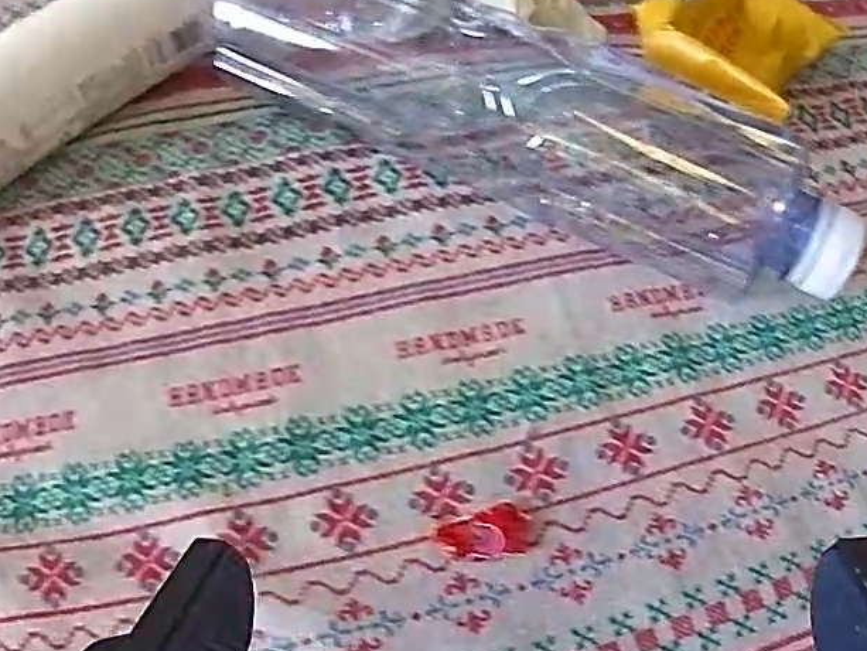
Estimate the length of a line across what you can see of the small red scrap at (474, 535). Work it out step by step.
True span ≈ 2.8 cm
Opposite edges: (437, 544), (534, 522)
Span in pixels = √((534 − 437)² + (544 − 522)²) = 99 px
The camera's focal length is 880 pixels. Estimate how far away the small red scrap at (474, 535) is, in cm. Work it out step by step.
Distance = focal length × true span ÷ span in pixels = 880 × 2.8 ÷ 99 = 24.9 cm
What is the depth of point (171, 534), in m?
0.23
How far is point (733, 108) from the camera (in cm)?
27.5
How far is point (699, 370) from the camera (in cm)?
28.7
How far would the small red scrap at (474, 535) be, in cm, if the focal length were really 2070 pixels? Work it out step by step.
Distance = focal length × true span ÷ span in pixels = 2070 × 2.8 ÷ 99 = 58.5 cm
